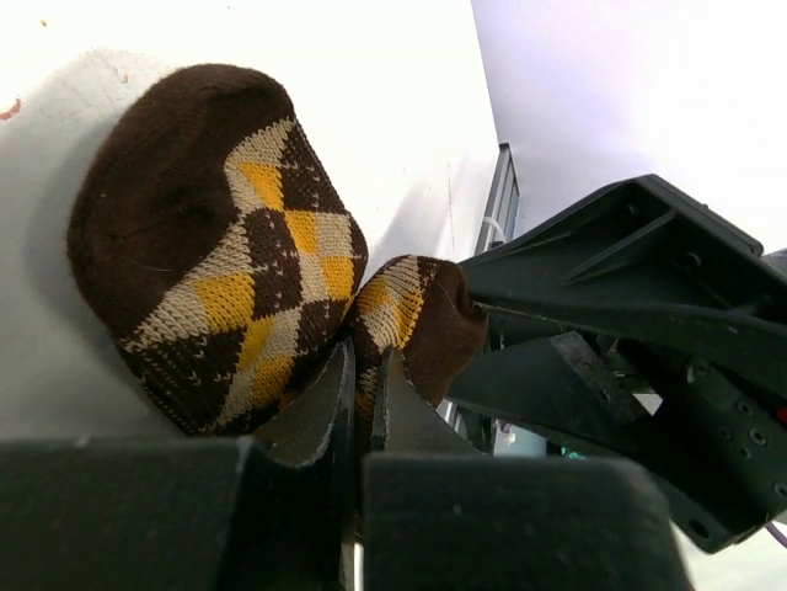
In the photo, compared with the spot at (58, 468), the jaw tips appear higher.
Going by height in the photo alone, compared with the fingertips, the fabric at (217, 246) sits higher.
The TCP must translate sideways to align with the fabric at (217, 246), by 3.1 centimetres left.
